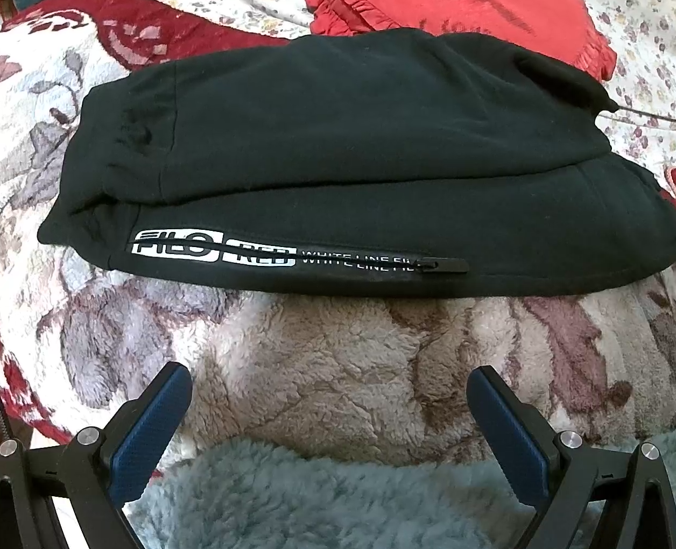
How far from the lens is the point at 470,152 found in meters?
0.178

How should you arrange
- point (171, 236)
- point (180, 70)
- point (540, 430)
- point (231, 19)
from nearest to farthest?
point (540, 430)
point (171, 236)
point (180, 70)
point (231, 19)

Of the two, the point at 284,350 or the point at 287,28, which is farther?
the point at 287,28

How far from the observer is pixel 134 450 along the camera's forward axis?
0.213 feet

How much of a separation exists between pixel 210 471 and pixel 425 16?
39.3cm

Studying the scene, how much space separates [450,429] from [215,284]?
0.386 feet

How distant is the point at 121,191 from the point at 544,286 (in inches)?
8.66

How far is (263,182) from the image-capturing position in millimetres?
149

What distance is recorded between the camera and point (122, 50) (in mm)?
243

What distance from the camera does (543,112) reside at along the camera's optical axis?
0.227 metres

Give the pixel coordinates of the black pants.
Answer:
[350,168]

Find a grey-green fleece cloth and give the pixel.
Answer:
(333, 513)

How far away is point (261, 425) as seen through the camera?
12.1 cm

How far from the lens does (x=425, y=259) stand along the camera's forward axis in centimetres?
14.6

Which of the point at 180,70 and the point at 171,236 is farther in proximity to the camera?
the point at 180,70

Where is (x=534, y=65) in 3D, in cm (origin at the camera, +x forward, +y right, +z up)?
(23.0, 19.1, 20.1)

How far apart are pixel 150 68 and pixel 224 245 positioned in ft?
0.530

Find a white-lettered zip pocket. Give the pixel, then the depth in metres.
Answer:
[301,254], 0.140 metres

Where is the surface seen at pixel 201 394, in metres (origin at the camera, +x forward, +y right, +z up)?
(0.123, -0.057, -0.050)

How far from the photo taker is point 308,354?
0.432ft
